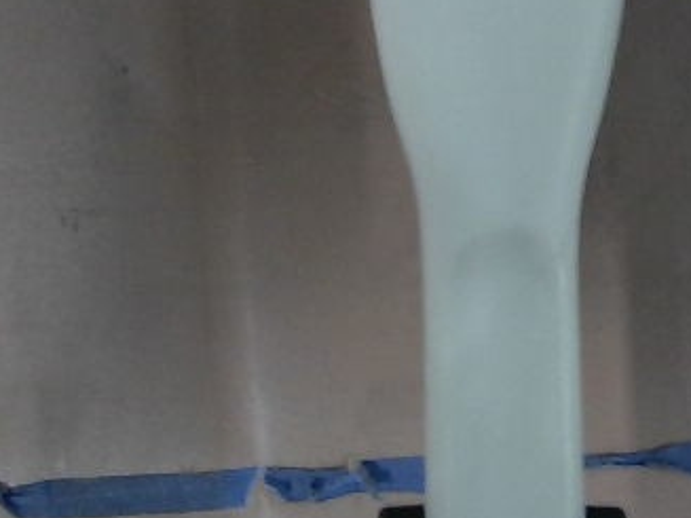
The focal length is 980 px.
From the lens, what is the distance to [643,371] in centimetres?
24.1

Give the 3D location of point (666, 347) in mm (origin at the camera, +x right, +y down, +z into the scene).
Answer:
(80, 22, 240)

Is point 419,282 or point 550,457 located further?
point 419,282

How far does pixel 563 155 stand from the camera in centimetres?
13.9

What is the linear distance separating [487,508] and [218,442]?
11.8 cm

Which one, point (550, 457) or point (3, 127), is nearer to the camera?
point (550, 457)

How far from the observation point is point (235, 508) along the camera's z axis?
250 mm

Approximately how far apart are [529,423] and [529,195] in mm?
33

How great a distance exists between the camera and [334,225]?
0.778ft

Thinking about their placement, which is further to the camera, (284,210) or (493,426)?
(284,210)

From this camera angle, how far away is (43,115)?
0.234 meters

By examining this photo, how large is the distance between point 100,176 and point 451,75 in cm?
12.2

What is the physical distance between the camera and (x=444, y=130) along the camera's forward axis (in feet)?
0.463

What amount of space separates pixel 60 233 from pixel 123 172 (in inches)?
0.82

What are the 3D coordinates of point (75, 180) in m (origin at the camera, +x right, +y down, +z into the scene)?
(-0.063, -0.019, 0.236)

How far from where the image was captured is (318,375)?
244mm

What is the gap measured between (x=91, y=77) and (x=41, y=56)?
12mm

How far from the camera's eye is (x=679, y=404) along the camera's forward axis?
243mm

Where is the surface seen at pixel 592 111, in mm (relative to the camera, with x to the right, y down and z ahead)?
(36, -22, 140)

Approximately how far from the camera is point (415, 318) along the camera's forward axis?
0.240 meters

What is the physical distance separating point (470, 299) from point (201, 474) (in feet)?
0.419
